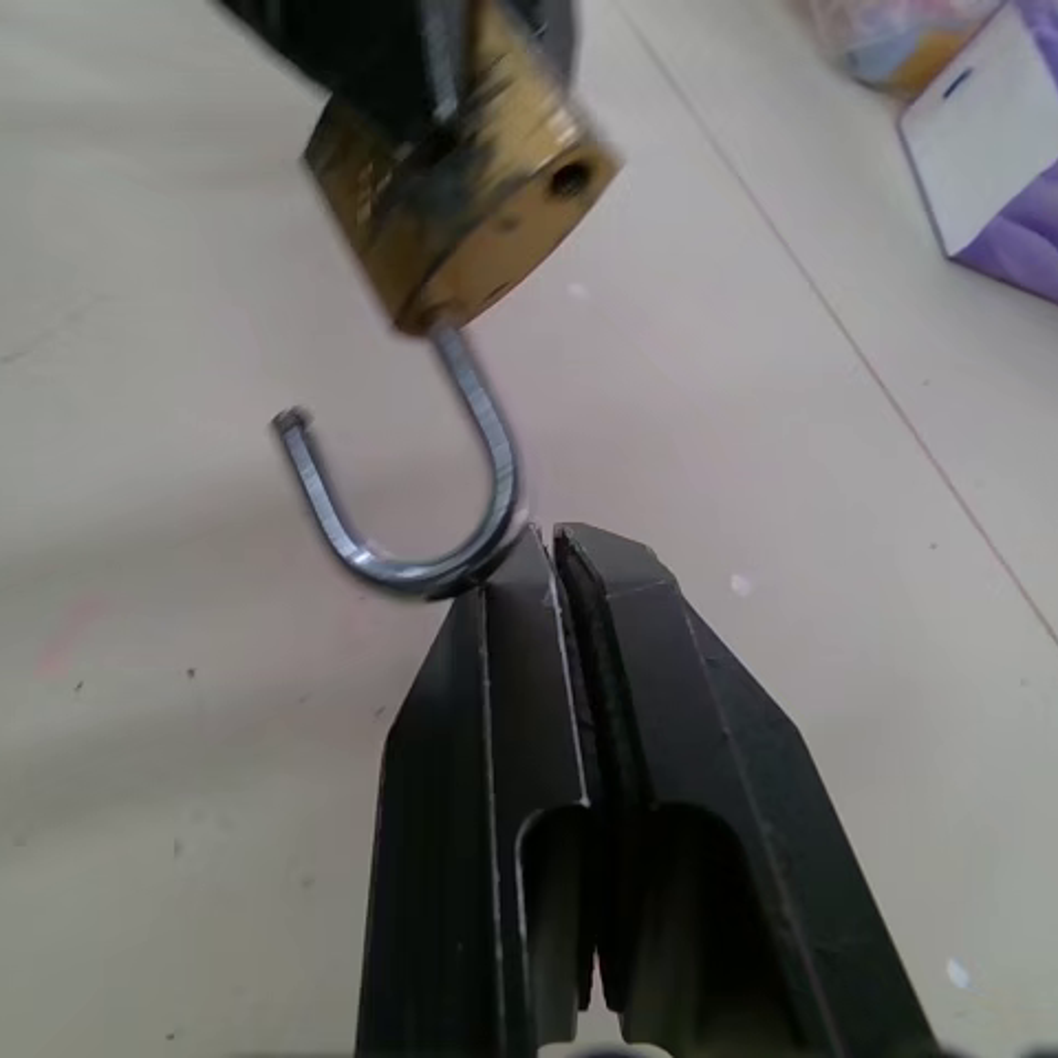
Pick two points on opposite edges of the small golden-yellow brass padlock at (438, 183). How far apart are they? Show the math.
True size ≈ 2.6 cm
Edge pixels: (354, 245), (566, 91)
Size in the image = √((566 - 354)² + (245 - 91)²) = 262 px
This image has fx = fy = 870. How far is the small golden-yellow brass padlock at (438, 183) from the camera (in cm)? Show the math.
Depth = focal length · true size / size in the image = 870 · 2.6 / 262 = 8.6 cm
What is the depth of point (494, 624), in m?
0.07
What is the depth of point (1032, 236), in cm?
30.5
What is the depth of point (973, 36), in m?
0.34
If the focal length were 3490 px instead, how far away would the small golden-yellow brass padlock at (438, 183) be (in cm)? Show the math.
Depth = focal length · true size / size in the image = 3490 · 2.6 / 262 = 34.6 cm
